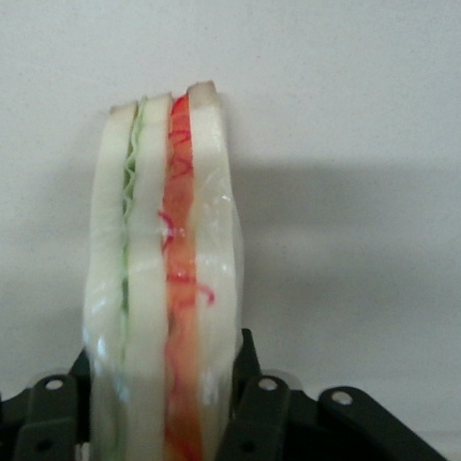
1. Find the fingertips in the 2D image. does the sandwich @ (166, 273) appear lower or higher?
higher
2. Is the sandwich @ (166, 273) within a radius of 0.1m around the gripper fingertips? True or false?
true
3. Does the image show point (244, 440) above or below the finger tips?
below
